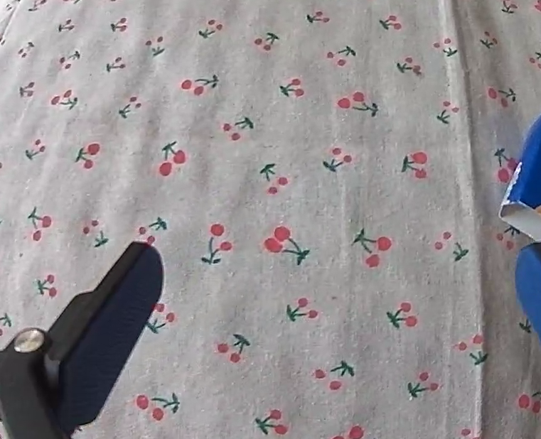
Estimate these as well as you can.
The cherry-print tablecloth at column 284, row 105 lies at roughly 20.2 centimetres from the camera.
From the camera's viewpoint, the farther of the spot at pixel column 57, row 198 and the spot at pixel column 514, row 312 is the spot at pixel column 57, row 198.
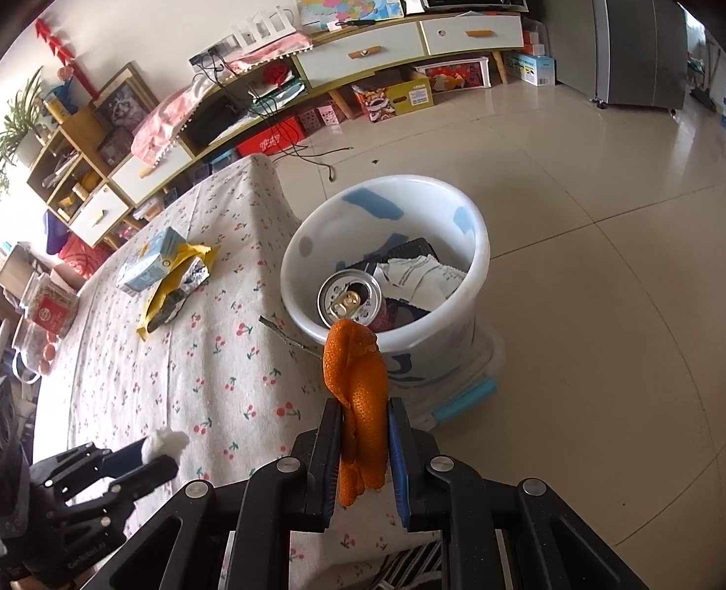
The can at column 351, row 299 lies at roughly 22.4 centimetres from the camera.
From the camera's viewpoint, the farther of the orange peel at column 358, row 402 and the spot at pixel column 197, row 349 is the spot at pixel column 197, row 349.
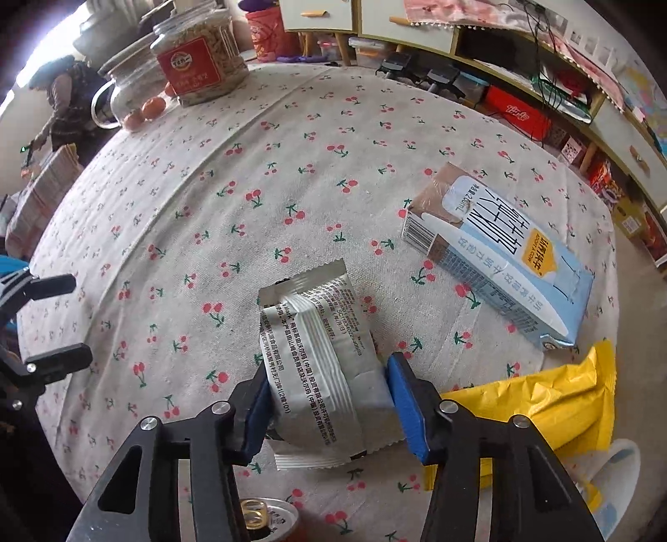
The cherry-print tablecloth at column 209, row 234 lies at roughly 16.1 centimetres from the camera.
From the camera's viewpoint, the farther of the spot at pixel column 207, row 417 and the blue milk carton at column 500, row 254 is the blue milk carton at column 500, row 254.
